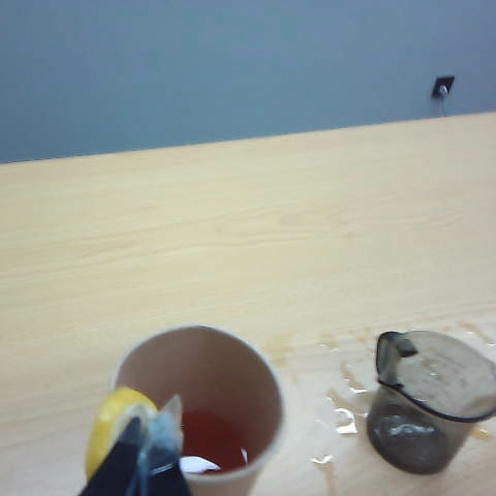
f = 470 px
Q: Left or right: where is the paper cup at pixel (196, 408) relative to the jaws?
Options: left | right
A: right
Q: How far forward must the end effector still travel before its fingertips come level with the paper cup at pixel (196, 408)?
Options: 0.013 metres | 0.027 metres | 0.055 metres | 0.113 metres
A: 0.113 metres
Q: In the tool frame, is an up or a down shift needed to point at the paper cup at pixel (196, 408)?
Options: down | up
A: down
